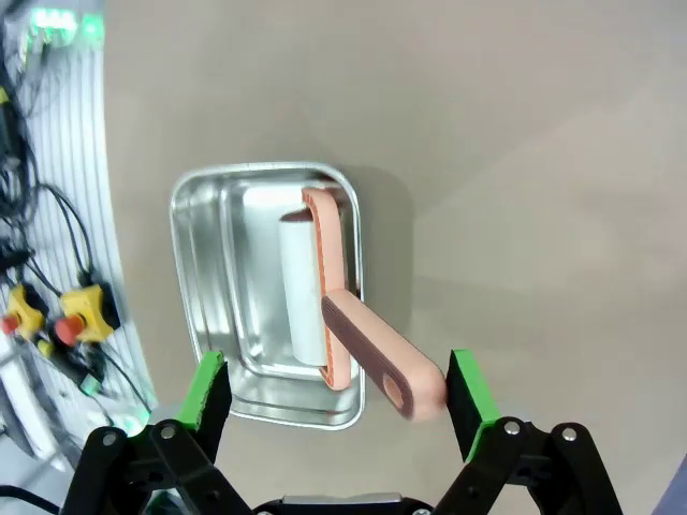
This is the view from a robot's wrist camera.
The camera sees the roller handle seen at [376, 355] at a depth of 164 millimetres.
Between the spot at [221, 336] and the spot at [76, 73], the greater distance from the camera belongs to the spot at [76, 73].
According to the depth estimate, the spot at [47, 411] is 705 millimetres from the camera.
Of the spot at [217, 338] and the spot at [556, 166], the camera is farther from the spot at [217, 338].
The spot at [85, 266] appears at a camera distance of 540 millimetres.
